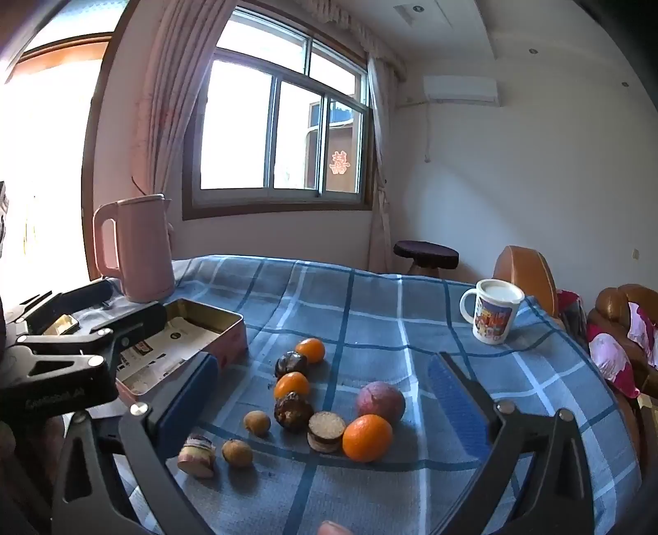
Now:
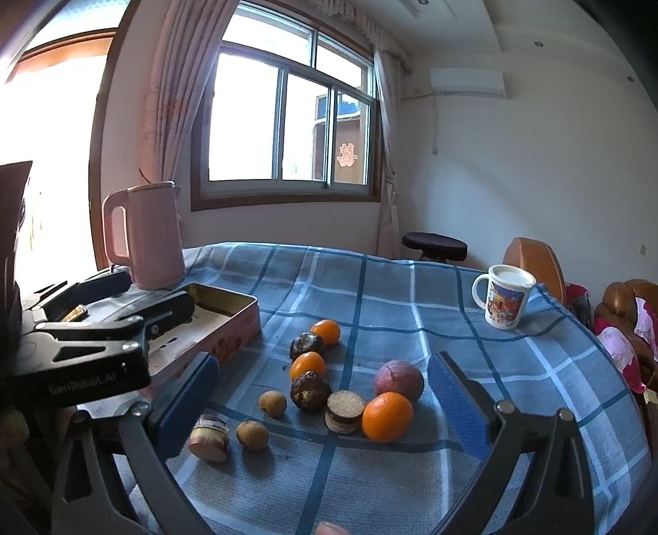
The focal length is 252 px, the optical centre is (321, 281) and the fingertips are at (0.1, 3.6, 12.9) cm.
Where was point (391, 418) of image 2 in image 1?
[370, 440]
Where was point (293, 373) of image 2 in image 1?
[277, 393]
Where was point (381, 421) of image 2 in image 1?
[360, 443]
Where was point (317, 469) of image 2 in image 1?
[299, 486]
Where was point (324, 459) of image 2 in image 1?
[306, 477]
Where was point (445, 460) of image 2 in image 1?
[424, 480]
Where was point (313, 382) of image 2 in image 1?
[296, 403]
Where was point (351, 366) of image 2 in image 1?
[335, 385]
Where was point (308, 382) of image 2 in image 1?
[290, 403]
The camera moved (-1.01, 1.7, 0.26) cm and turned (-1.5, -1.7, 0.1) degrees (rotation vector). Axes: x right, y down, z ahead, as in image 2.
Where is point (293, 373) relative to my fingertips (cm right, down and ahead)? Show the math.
Same point in image 1: (277, 393)
Lens distortion: too large to triangulate
Depth ≈ 25.0 cm
Right of the camera ≈ -2.9 cm
Down from the camera ≈ 9.5 cm
From the fingertips = (right, down, depth) - fingertips = (-2.9, 9.5, 25.0) - (0.1, 3.6, 12.9) = (-3.0, 5.9, 12.1) cm
Would closing now pinch that exact spot? no
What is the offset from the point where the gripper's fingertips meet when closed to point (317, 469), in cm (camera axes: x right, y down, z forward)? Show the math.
Same point in image 1: (299, 486)
Lens distortion: too large to triangulate
Depth ≈ 16.1 cm
Right of the camera ≈ -0.3 cm
Down from the camera ≈ 15.1 cm
From the fingertips = (right, down, depth) - fingertips = (-0.3, 15.1, 16.1) - (0.1, 3.6, 12.9) = (-0.4, 11.5, 3.2) cm
Would closing now pinch that exact spot? no
